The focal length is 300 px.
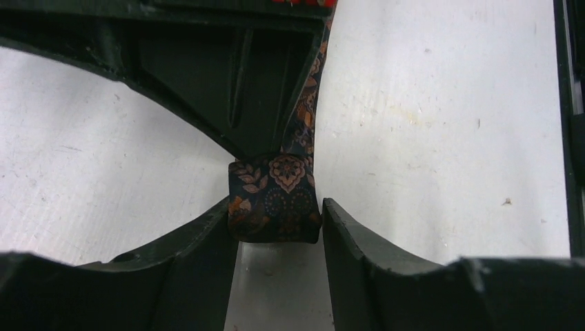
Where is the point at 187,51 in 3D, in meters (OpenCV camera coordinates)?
(-0.033, -0.038, 0.095)

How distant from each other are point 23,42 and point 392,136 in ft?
0.53

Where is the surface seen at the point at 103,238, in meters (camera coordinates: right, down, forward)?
(-0.091, 0.034, 0.143)

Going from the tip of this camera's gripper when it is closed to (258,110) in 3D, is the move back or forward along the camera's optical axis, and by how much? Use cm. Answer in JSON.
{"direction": "back", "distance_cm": 3.1}

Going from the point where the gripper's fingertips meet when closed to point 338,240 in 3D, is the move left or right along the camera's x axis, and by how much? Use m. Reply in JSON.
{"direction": "right", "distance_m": 0.020}

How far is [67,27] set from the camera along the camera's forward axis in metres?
0.08

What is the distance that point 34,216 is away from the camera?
0.14 metres

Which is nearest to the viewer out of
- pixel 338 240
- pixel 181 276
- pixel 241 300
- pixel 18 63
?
pixel 181 276

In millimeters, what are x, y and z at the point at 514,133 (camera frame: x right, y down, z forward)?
(140, -23, 185)

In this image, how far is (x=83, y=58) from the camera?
0.267 ft

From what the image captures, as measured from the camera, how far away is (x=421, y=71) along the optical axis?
0.628 feet

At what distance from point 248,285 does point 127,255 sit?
0.08 meters

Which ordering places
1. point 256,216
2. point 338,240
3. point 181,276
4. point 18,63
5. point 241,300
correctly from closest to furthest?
1. point 181,276
2. point 338,240
3. point 256,216
4. point 241,300
5. point 18,63

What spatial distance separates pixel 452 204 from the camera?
0.17 meters

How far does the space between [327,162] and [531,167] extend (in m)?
0.13

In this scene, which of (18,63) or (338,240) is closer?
(338,240)

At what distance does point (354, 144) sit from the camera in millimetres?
172

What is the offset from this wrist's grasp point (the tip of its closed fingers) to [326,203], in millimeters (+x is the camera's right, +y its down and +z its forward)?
(21, -2, -17)

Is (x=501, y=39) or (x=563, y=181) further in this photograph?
(x=501, y=39)

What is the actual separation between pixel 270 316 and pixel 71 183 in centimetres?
12.0

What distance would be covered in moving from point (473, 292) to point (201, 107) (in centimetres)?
10.3

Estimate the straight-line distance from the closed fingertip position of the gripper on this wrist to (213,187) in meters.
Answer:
0.04

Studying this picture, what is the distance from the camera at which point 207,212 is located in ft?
0.38

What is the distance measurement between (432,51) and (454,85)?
28 millimetres

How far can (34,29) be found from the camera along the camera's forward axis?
7.5 cm

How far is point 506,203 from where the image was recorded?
0.561 ft
